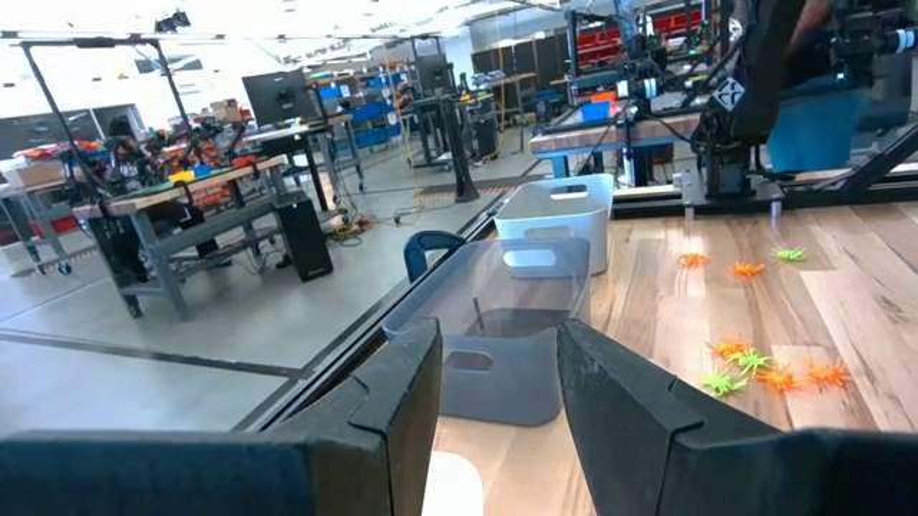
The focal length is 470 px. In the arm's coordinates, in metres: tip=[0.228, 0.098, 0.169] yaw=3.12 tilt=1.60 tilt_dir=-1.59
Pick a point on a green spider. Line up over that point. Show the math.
Green spider: pixel (719, 381)
Spot straight below the gripper: below the picture
Gap right in the picture ≈ 0.149 m
Gap up in the picture ≈ 0.206 m
Picture right, in the arm's axes = (cos(yaw), sin(yaw)) = (cos(3.12), sin(3.12)) = (-1.000, 0.022)
Picture up, in the arm's axes = (-sin(yaw), cos(yaw)) = (-0.022, -1.000)
Move = gap right * picture right + gap up * picture up = 0.149 * (-1.000, 0.022) + 0.206 * (-0.022, -1.000) = (-0.154, -0.203) m
Target = tip + move = (0.228, 0.098) + (-0.154, -0.203) = (0.074, -0.105) m
Length of the move = sqrt((-0.154)^2 + (-0.203)^2) = 0.255 m
Lined up to begin with (within 0.02 m)? 0.255 >= 0.02, so no
